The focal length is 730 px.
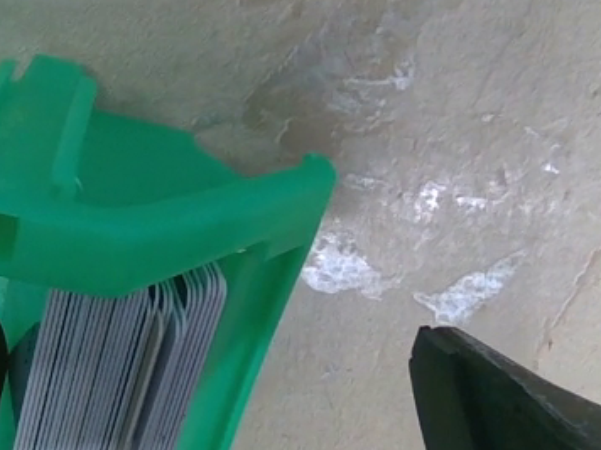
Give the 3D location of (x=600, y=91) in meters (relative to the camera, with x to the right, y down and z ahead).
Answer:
(0.071, -0.032, 0.177)

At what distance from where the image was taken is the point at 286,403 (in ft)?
0.664

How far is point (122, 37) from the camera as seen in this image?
0.498 ft

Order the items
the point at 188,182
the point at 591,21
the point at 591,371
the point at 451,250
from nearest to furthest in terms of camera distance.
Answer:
the point at 188,182, the point at 591,21, the point at 451,250, the point at 591,371

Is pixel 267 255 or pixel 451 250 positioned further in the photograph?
pixel 451 250

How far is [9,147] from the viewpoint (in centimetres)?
10.6

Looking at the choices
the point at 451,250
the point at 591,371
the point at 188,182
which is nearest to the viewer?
the point at 188,182

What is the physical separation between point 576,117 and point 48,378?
134mm

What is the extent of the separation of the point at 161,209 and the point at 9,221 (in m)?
0.024

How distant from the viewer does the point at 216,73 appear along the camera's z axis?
0.159 meters

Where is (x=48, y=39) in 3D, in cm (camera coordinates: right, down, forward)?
(-5.4, -3.9, 14.9)

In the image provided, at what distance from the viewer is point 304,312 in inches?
7.46

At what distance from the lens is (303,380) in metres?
0.199

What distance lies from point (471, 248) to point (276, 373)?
0.202 ft

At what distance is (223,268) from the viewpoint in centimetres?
12.7

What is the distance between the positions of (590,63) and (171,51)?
0.317 feet

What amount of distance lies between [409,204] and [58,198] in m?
0.105

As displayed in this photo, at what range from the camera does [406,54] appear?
164mm

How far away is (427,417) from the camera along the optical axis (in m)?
0.140

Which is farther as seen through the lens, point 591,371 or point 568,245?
point 591,371

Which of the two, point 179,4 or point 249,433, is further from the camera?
point 249,433

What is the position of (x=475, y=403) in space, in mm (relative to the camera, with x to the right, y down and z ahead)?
(26, 27, 113)

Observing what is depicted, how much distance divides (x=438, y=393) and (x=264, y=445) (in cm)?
9.0
